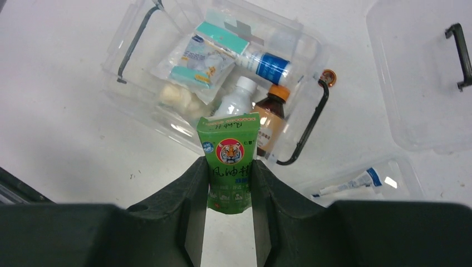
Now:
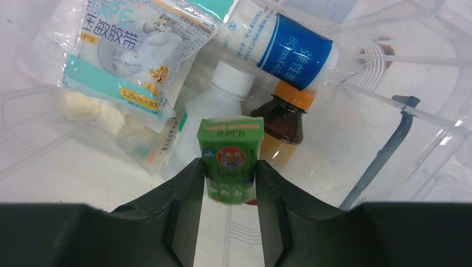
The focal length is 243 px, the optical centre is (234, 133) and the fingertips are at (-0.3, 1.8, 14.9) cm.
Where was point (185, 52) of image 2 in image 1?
[224, 64]
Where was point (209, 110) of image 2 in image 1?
[233, 99]
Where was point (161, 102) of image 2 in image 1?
[211, 81]
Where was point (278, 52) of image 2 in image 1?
[263, 65]
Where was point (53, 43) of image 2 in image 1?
[167, 64]
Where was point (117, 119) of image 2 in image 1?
[186, 99]
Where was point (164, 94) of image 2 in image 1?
[213, 81]
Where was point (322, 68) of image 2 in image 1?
[283, 71]
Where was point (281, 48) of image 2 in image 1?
[265, 63]
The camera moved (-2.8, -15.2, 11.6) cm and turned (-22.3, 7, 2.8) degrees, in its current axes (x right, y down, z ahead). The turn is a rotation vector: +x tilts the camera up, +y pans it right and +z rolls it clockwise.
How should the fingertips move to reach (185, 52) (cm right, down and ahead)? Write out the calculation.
In image 1: (224, 64)
Lens distortion: small
Corrected for the turn = (224, 64) rotated by (22.3, -7, -2.8) degrees = (181, -59)
Disparity in y = -59 − 52 = -111 px
Pixels from centre = -59 − 133 = -192 px
Depth = (focal length × move down − pixels from centre × move ahead) ÷ disparity = (243 × (-15.2) − (-192) × 11.6) ÷ (-111) = (-3693.6 − (-2227.2)) ÷ (-111) = -1466.4 ÷ (-111) = 13.2 cm
Right of the camera = (x − centre x) × depth ÷ focal length = (185 − 234) × 13.2 ÷ 243 = -2.7 cm
Down from the camera = (y − centre y) × depth ÷ focal length = (52 − 133) × 13.2 ÷ 243 = -4.4 cm
From the fingertips = (right, down, depth) − fingertips = (-2.7, -4.4, 13.2) − (-0.3, 1.8, 14.9) = (-2.4, -6.2, -1.7) cm
Is that point where the fingertips would close? no
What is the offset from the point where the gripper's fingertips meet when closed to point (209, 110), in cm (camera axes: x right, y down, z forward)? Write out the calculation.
In image 1: (233, 99)
Lens distortion: small
Corrected for the turn = (233, 99) rotated by (22.3, -7, -2.8) degrees = (196, -9)
Disparity in y = -9 − 110 = -119 px
Pixels from centre = -9 − 133 = -142 px
Depth = (focal length × move down − pixels from centre × move ahead) ÷ disparity = (243 × (-15.2) − (-142) × 11.6) ÷ (-119) = (-3693.6 − (-1647.2)) ÷ (-119) = -2046.4 ÷ (-119) = 17.2 cm
Right of the camera = (x − centre x) × depth ÷ focal length = (209 − 234) × 17.2 ÷ 243 = -1.8 cm
Down from the camera = (y − centre y) × depth ÷ focal length = (110 − 133) × 17.2 ÷ 243 = -1.6 cm
From the fingertips = (right, down, depth) − fingertips = (-1.8, -1.6, 17.2) − (-0.3, 1.8, 14.9) = (-1.5, -3.4, 2.3) cm
Is that point where the fingertips would close? no
